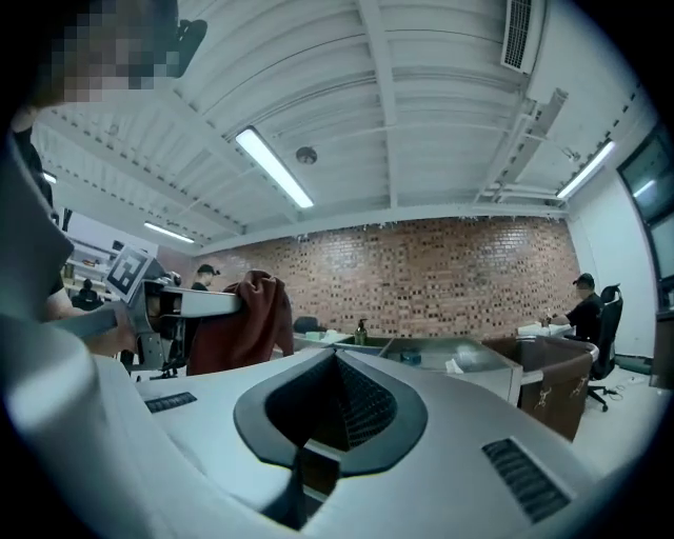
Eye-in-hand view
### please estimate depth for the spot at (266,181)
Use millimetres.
Approximately 2828mm

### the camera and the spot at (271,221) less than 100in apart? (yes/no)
No

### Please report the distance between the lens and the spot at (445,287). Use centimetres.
Approximately 239.9cm

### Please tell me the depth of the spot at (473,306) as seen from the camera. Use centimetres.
Approximately 216.7cm

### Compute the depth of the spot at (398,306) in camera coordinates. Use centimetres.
Approximately 260.9cm

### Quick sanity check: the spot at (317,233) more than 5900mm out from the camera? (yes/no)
No

